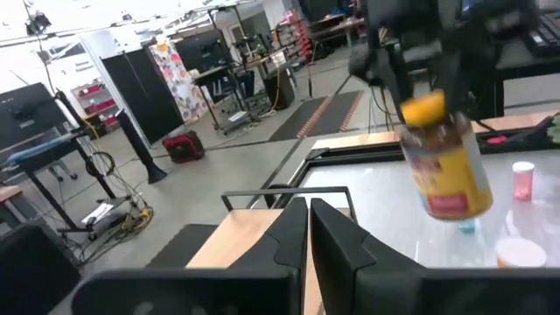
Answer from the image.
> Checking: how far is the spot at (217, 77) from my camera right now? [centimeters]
415.3 centimeters
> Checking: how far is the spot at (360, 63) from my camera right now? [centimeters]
35.4 centimeters
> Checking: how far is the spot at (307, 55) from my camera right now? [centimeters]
538.1 centimeters
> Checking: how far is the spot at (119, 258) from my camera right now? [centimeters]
235.7 centimeters
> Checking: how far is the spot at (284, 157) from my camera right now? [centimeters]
300.6 centimeters
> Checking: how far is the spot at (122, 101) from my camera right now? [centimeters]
419.3 centimeters
